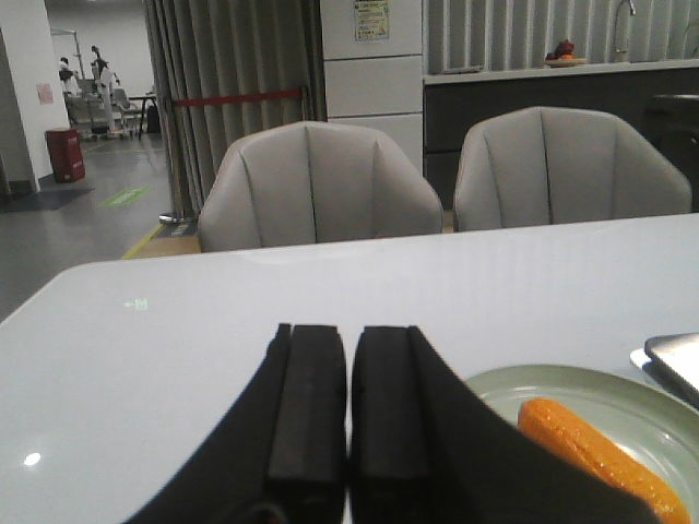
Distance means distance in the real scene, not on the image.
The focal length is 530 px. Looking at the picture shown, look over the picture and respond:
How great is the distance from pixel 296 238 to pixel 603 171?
0.671 m

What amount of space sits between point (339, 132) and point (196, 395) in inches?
30.26

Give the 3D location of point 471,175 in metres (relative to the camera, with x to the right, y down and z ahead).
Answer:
(0.251, -0.130, 1.112)

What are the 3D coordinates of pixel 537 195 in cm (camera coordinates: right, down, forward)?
(41.3, -9.2, 118.3)

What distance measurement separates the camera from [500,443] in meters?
0.075

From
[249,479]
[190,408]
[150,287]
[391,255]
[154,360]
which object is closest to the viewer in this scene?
[249,479]

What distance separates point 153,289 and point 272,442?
68.5cm

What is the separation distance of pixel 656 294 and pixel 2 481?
0.656 metres

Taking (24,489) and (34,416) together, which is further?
(34,416)

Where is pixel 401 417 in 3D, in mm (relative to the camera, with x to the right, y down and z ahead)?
(8, 29, 88)

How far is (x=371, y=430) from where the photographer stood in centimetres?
8.4

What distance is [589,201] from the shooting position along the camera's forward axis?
1165mm

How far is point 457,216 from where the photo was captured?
1.081 meters

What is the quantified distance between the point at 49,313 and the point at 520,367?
1.816ft

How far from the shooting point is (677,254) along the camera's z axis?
2.416ft

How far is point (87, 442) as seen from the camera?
42.9 cm

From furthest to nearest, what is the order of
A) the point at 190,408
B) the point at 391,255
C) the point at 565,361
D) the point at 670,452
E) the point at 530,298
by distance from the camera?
1. the point at 391,255
2. the point at 530,298
3. the point at 565,361
4. the point at 190,408
5. the point at 670,452

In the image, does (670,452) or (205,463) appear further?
(670,452)

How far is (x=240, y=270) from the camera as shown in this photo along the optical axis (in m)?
0.768

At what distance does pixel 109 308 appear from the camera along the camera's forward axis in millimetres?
667

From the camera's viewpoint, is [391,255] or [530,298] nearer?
[530,298]

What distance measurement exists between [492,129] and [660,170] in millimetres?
342

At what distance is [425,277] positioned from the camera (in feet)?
2.326
